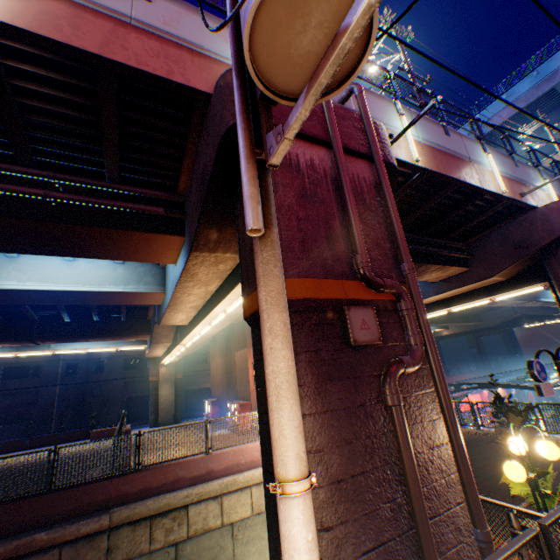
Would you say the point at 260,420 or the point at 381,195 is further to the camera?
the point at 381,195

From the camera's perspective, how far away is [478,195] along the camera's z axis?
10695 mm

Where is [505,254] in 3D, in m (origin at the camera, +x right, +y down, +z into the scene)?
(10.50, -1.20, 13.05)

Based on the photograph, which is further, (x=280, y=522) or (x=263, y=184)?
(x=263, y=184)

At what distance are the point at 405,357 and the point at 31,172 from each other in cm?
891

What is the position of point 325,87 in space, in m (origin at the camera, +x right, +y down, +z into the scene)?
(0.25, -1.08, 1.58)

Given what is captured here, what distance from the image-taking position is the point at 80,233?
24.0 ft

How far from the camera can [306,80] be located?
193cm

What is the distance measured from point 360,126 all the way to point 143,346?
90.2 feet

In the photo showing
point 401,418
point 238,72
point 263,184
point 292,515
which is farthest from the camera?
point 401,418

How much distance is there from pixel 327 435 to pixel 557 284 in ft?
45.5

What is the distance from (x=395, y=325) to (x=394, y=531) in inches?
111

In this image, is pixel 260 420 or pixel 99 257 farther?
pixel 99 257

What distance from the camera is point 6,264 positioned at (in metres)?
10.4

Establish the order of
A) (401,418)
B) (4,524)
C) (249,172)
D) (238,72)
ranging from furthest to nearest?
(4,524), (401,418), (238,72), (249,172)

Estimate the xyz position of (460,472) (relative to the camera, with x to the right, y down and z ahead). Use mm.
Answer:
(2642, 2821, 4094)

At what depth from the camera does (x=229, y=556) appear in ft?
33.1

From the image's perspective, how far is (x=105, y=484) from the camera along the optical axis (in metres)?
9.38

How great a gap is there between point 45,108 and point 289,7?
22.3 feet

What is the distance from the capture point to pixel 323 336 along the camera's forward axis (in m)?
4.13

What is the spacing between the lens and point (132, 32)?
5367 mm

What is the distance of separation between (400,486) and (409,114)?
1058 cm

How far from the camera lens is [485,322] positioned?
139ft
